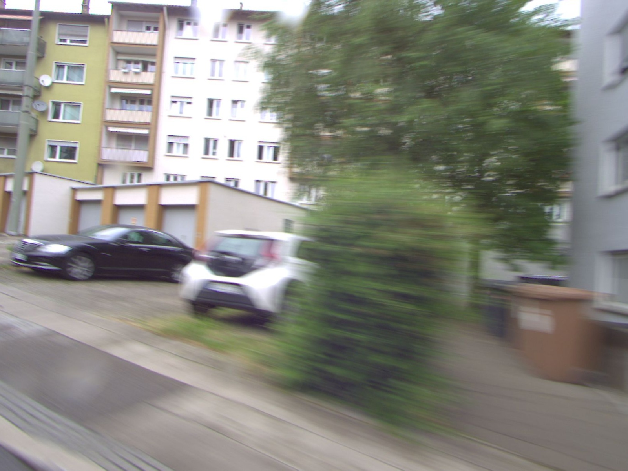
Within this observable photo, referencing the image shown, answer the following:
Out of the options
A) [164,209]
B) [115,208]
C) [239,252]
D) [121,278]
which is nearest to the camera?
[239,252]

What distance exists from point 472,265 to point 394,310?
0.87 metres

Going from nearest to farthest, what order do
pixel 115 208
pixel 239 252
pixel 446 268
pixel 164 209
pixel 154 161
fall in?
pixel 446 268 < pixel 239 252 < pixel 164 209 < pixel 115 208 < pixel 154 161

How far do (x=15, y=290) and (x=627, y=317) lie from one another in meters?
12.4

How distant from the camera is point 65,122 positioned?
2790cm

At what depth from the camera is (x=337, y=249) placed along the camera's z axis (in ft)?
11.6

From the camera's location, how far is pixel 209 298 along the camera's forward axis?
18.7 feet

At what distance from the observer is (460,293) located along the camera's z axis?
3573mm

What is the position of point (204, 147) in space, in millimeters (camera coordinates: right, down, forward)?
(-7821, -6041, 27724)

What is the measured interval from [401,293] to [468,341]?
4232 millimetres

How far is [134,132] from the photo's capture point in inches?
1076

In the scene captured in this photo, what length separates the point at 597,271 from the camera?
10230 mm

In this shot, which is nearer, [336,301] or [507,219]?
[336,301]

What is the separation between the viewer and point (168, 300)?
320 inches

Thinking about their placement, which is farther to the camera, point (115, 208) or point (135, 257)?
point (115, 208)

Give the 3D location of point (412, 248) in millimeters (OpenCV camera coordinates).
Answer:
(839, 110, 3321)

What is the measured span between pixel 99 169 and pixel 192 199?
50.4ft

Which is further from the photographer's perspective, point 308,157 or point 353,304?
point 308,157

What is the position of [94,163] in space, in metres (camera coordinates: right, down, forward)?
(-15.73, -4.99, 27.60)

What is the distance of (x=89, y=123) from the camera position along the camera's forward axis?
27.8m

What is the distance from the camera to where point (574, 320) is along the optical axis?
176 inches

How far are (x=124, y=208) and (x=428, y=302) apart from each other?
18.5 meters

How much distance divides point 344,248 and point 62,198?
2096 cm
